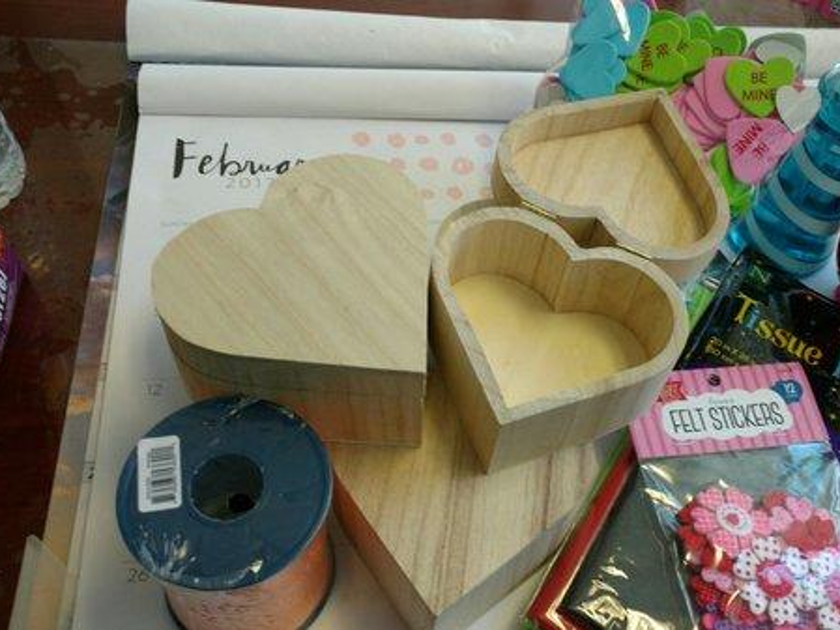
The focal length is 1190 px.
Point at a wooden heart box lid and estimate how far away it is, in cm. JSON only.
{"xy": [309, 301], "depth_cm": 55.1}
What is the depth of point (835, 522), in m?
0.638
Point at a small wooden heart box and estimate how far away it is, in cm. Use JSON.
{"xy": [573, 275], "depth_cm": 61.2}
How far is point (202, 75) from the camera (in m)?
0.765
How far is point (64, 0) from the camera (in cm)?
82.1
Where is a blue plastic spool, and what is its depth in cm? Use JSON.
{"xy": [231, 496], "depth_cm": 55.3}
